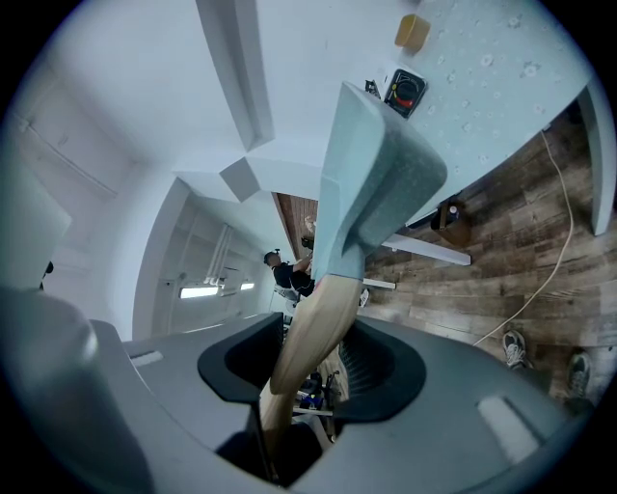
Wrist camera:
(1) distance camera the spot at pixel (330,128)
Solution: about 72 cm
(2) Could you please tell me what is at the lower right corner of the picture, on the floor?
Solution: A pair of shoes
(3) Guess how far the point at (313,328) is from the lens.
Solution: about 8 cm
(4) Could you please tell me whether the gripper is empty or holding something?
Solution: The gripper is holding something.
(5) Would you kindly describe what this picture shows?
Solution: A fisheye view from a gripper shows its dark jaws around the wooden handle of a pale blue-green tool, with a flower-patterned table, a wood-look floor and a person in a white room beyond.
